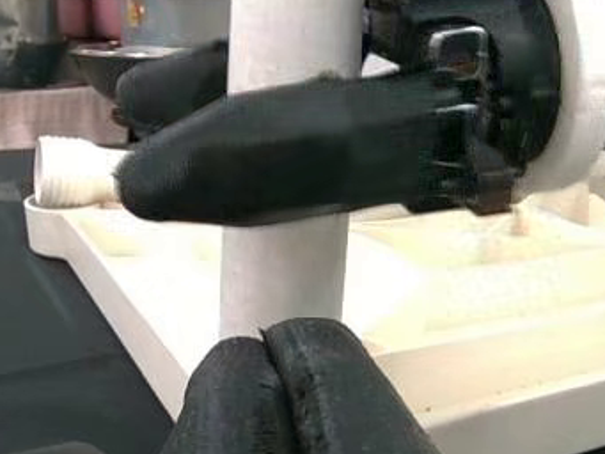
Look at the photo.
Query: What depth does the camera see the spot at (529, 263) at?
Result: approximately 43 cm
Query: Could you tell me how far apart the spot at (29, 288) and the spot at (2, 36) really are?
Result: approximately 103 cm
Query: Depth check: is the spot at (2, 36) in front of the spot at (29, 288) from the camera's point of view? Answer yes or no.
Result: no
Query: I need the actual distance from the spot at (529, 263) to the spot at (419, 96), not the on-screen one.
Result: approximately 29 cm
Query: So how far away from us is the spot at (419, 96) in this picture?
Result: approximately 16 cm
Query: For this image, determine the depth of the spot at (236, 273).
Result: approximately 20 cm
